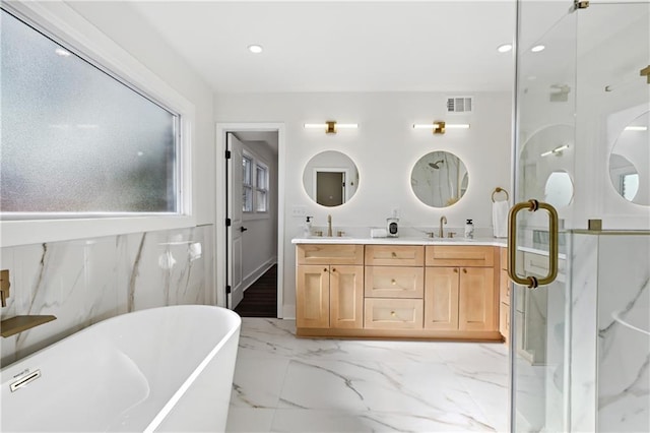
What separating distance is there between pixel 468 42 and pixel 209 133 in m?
2.45

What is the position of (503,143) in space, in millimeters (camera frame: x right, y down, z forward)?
(1853, -755, 3104)

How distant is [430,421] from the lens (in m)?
1.63

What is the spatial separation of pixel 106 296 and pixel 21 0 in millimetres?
1401

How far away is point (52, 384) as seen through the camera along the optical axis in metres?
1.16

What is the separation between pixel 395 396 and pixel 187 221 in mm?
2073

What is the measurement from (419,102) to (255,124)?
175 cm

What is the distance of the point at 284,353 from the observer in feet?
7.89

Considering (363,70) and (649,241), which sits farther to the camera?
(363,70)

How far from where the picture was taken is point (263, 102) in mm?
3168

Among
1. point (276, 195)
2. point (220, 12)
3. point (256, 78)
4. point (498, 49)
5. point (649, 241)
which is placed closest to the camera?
point (649, 241)

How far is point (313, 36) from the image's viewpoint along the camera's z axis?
2.12 m

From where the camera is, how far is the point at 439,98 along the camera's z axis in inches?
122

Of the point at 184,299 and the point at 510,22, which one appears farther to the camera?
the point at 184,299

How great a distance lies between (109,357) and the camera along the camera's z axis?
1459 mm

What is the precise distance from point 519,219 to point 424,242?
60.6 inches

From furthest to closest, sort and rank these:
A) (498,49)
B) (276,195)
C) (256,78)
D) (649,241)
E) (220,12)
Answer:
(276,195) → (256,78) → (498,49) → (220,12) → (649,241)

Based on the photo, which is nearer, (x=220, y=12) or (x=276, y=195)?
(x=220, y=12)

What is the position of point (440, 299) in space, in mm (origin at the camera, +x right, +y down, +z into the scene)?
(1012, 727, 2621)

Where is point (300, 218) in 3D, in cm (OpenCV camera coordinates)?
(-27, 2, 318)

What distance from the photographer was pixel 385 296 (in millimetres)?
2637

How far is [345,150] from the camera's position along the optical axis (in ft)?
10.4

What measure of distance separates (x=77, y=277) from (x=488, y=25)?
9.35 ft
